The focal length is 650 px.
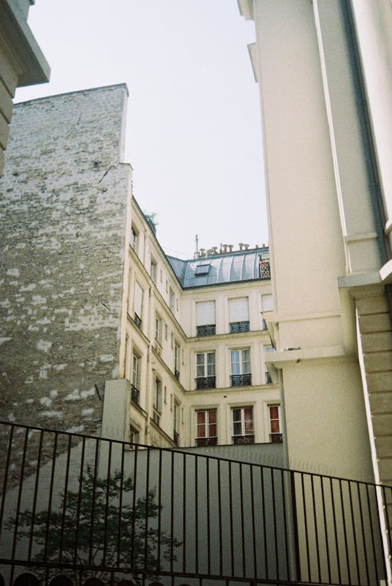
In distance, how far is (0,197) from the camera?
26231 millimetres

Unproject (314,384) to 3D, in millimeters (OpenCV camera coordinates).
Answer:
(2278, 1755, 12439)

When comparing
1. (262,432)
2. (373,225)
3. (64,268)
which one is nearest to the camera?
(373,225)

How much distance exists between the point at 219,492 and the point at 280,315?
7488mm

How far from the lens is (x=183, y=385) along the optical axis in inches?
1255

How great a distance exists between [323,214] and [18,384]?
13.0 m

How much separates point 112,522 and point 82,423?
560cm

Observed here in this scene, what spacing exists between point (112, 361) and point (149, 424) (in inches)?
162

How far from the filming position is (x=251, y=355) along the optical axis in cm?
3301

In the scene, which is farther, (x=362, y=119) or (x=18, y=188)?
(x=18, y=188)

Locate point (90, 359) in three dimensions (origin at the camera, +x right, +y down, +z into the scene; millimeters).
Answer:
(-3636, 2275, 22196)

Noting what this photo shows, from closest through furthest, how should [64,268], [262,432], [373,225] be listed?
[373,225] < [64,268] < [262,432]

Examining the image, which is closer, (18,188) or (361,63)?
(361,63)

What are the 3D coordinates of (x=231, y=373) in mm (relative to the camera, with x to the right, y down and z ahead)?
(1808, 4084, 32712)

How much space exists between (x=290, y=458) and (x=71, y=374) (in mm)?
11722

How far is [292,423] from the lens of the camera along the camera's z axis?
12.2m

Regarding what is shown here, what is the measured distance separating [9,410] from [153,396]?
22.7 feet

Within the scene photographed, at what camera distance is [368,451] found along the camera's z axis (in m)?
11.6

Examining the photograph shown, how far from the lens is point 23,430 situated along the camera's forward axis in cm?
1955

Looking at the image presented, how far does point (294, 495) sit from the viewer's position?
702 centimetres

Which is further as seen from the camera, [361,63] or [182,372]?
[182,372]

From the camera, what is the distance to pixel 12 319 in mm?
23548

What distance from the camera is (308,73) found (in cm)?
1587
